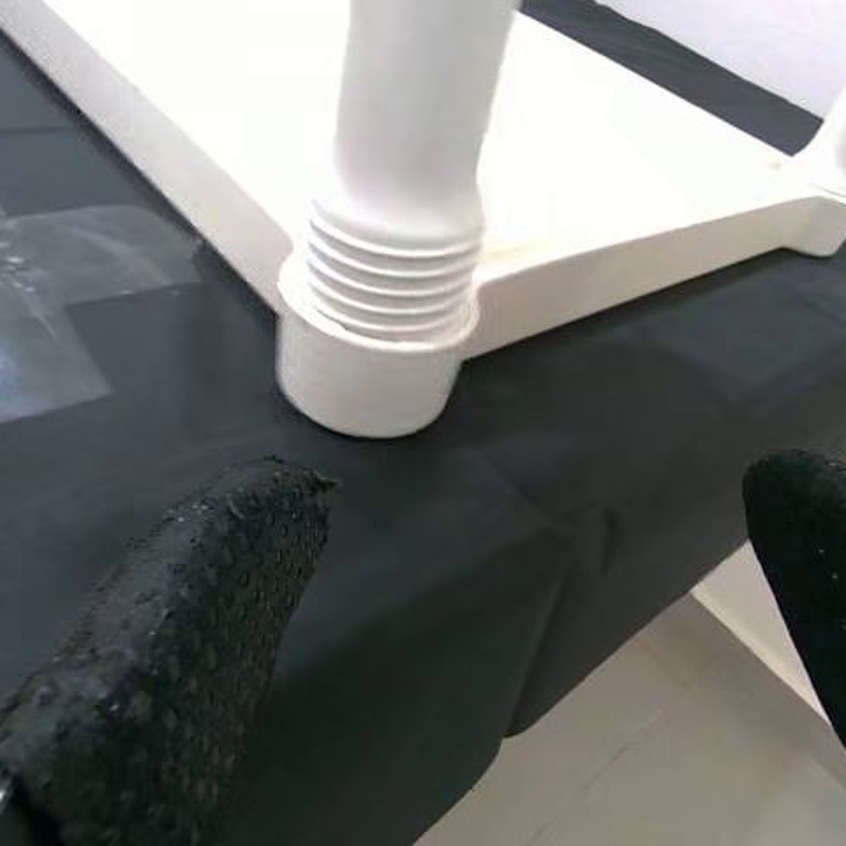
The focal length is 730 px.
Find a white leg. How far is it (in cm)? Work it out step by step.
Location: (379, 307)
Edges: (314, 202), (482, 223)
Span in the image = sqrt((482 - 314)^2 + (223 - 202)^2) = 169 px
Physical span: about 4.5 cm
Depth = focal length * physical span / span in the image = 730 * 4.5 / 169 = 19.4 cm
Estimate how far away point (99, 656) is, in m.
0.06
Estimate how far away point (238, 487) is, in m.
0.09
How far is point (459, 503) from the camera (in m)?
0.22
